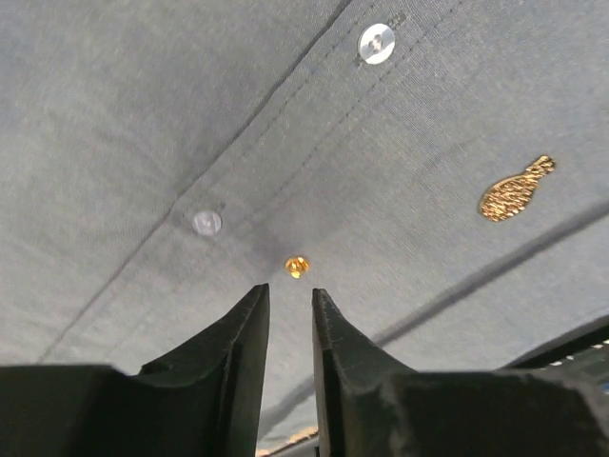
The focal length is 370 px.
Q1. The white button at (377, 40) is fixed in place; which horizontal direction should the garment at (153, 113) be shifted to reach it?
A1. right

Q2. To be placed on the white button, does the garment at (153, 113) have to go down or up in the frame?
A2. up

